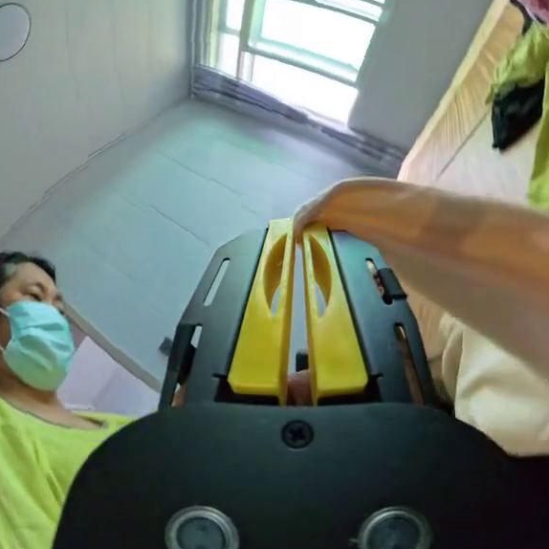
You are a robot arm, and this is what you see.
depth of the surface at (461,432)
(Unit: cm)
Seen from the camera, the surface at (461,432) lies at a depth of 4.4 cm.

When you look at this picture and think about how far things are from the camera, which would you say is nearer, the surface at (247,258) or the surface at (162,425)?
Between the surface at (162,425) and the surface at (247,258), the nearer to the camera turns out to be the surface at (162,425).

How far into the scene is the surface at (375,415), counting from the camera? (Unit: cm)
Along the camera's viewing axis, the surface at (375,415) is 5.1 cm out.

What's the depth of the surface at (367,360) in this frame? (Unit: cm)
The surface at (367,360) sits 6.7 cm from the camera.

